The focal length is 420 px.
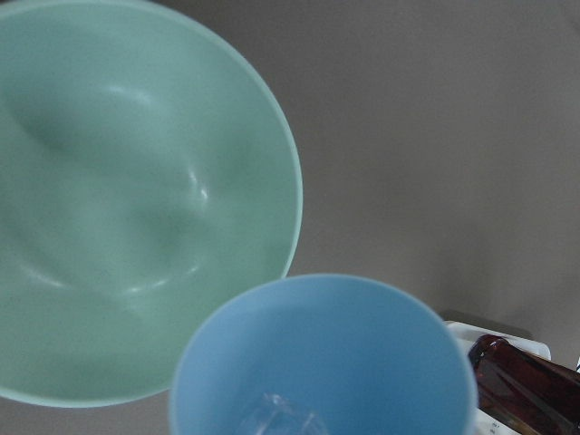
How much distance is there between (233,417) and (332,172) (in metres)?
0.151

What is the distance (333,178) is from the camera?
0.834 feet

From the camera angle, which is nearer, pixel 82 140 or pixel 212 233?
pixel 82 140

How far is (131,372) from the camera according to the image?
0.520 feet

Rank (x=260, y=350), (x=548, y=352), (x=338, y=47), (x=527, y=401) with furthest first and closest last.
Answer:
(x=548, y=352) > (x=527, y=401) > (x=338, y=47) > (x=260, y=350)

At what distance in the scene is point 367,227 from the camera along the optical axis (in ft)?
0.908

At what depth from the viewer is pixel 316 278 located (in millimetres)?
142

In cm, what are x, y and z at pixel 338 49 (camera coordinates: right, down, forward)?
(2.7, -9.7, 24.1)

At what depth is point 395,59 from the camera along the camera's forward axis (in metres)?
0.266

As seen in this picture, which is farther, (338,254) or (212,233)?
(338,254)

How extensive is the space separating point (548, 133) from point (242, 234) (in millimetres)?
327

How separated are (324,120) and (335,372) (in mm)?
143

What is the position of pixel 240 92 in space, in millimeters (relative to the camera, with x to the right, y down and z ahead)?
(-20, -50, 165)

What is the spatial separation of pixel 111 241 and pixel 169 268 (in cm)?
2.9

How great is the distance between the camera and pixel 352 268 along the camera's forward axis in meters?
0.276

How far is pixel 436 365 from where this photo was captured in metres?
0.141

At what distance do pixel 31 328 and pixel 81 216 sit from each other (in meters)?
0.049

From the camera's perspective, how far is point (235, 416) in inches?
5.77

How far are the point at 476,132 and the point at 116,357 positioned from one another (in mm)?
289

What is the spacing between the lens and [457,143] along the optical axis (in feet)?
1.024

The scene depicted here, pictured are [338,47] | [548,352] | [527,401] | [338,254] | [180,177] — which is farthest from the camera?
[548,352]

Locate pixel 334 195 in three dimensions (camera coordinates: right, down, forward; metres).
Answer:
(0.027, -0.015, 0.257)

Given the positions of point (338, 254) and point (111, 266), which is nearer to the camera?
point (111, 266)
